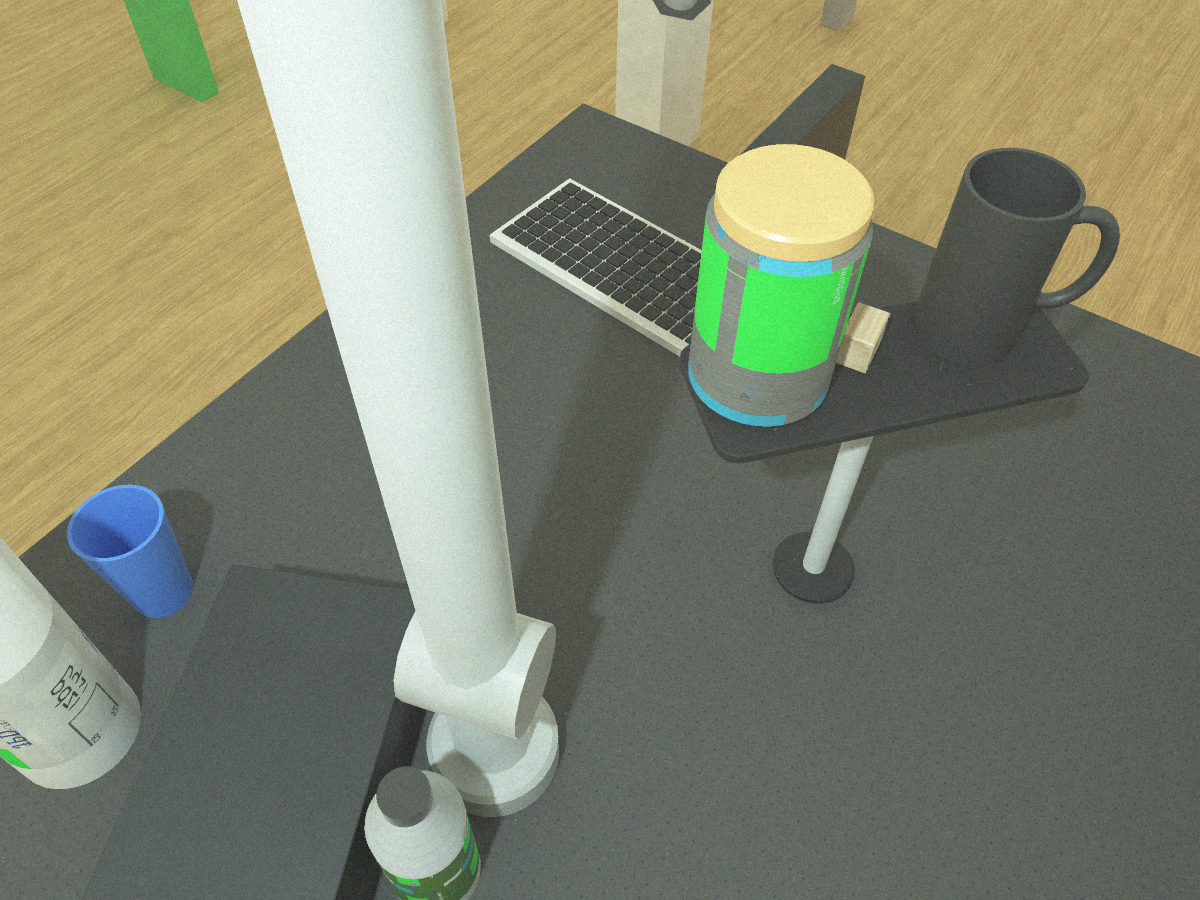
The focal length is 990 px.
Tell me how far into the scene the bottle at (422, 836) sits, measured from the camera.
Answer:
56.3 cm.
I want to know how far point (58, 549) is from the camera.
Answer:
82.7 cm.
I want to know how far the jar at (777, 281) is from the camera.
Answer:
49.5 cm.
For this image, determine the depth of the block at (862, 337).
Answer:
60.1 cm.
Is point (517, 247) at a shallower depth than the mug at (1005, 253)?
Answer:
No.
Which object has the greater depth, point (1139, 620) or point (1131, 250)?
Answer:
Point (1131, 250).
